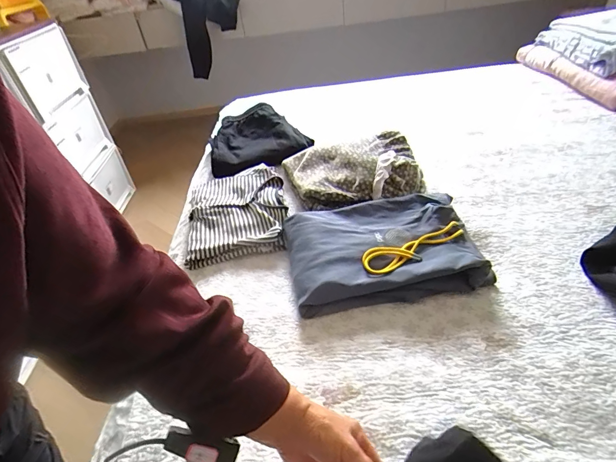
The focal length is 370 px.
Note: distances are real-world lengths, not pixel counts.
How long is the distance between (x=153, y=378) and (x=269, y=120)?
3.014 ft

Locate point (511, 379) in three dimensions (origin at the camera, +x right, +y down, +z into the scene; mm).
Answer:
(270, 197, 494)

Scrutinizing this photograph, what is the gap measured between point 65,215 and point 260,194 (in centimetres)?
63.4

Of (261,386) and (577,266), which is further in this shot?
(577,266)

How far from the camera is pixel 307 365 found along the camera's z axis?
1.758 ft

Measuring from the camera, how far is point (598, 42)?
45.20 inches

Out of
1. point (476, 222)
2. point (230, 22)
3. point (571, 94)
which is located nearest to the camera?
point (476, 222)

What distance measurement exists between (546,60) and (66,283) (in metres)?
1.616

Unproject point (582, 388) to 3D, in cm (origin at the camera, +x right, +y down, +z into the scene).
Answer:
(35.3, 20.3, 48.1)

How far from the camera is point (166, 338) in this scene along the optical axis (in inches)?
11.38

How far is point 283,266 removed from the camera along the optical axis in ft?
2.299

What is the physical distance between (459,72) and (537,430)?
1376 millimetres

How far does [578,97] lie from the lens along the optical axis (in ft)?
3.880

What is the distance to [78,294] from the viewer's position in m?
0.229

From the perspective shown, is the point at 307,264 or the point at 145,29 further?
the point at 145,29

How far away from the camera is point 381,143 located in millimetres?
925

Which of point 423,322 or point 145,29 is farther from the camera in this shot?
point 145,29

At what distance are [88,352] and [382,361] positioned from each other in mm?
384

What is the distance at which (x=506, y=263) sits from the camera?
2.165ft

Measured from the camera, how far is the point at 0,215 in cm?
16.7

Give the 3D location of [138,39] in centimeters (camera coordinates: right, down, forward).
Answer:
(-102.0, -115.0, 224.8)

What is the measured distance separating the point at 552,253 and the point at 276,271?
0.497 m

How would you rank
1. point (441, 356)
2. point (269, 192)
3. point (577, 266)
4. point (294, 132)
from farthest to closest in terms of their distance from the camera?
point (294, 132), point (269, 192), point (577, 266), point (441, 356)
